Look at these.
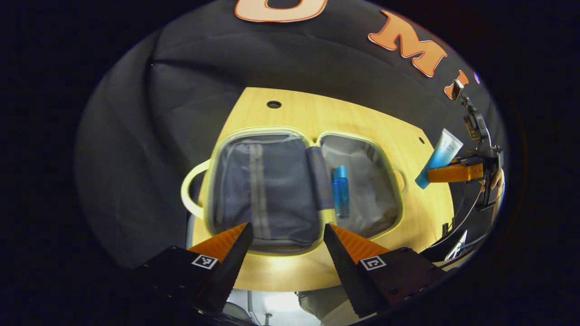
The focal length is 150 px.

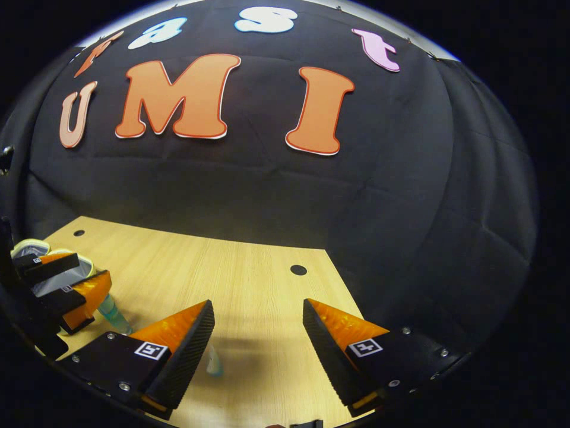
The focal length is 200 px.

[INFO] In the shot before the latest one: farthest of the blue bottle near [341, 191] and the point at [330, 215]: The blue bottle near [341, 191]
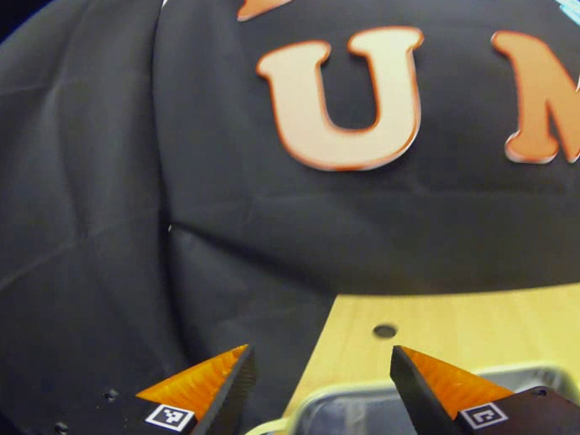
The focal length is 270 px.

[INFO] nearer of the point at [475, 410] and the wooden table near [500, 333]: The point at [475, 410]
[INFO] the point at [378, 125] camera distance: 44.4 cm
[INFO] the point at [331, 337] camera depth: 51.7 cm
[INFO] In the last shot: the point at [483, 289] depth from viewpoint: 48.6 cm
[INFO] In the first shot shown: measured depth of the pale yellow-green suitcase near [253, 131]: 33.8 cm
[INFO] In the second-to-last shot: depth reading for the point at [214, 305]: 36.9 cm
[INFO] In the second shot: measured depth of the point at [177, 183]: 51.1 cm
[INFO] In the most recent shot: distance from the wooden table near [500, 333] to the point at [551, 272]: 22.1 cm
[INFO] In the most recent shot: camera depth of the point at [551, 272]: 38.7 cm
